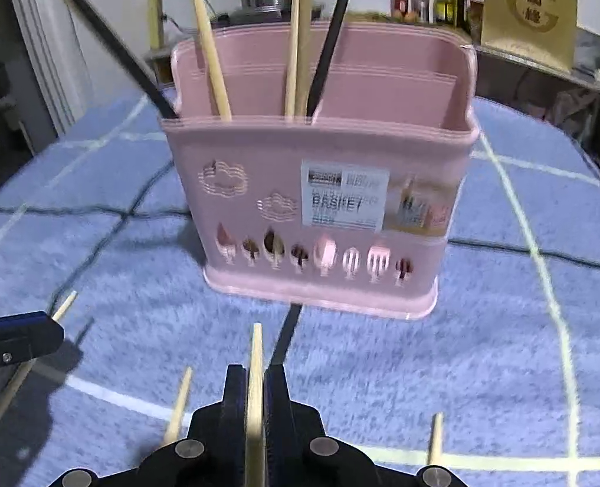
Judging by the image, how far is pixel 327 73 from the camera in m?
0.17

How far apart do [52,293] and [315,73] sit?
0.758 feet

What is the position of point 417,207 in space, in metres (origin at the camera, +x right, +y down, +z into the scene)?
(0.053, -0.017, 0.158)

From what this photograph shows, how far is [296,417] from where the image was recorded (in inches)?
3.49

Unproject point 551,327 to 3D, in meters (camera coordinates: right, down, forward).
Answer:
(0.160, 0.046, 0.183)

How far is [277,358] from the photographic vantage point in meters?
0.18

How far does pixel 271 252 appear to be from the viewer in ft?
0.66

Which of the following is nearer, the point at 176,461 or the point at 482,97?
the point at 176,461

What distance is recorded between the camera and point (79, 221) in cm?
28.7

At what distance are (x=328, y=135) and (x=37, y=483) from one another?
222 millimetres

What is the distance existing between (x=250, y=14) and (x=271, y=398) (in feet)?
4.05

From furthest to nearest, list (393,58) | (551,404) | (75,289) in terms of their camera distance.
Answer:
(75,289) > (393,58) > (551,404)

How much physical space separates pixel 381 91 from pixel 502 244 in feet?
0.49

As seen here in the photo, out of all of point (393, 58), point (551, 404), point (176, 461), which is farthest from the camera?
point (393, 58)

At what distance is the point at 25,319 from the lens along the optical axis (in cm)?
14.3

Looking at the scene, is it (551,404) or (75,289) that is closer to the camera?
(551,404)

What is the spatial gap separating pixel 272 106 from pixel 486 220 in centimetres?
18.7

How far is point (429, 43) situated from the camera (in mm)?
184

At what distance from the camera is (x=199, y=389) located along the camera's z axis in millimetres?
168

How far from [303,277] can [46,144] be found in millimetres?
1940

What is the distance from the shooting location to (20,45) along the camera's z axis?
44.56 inches

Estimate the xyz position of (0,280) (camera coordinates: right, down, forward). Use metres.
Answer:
(-0.259, 0.025, 0.237)

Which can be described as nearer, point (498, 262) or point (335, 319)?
point (335, 319)
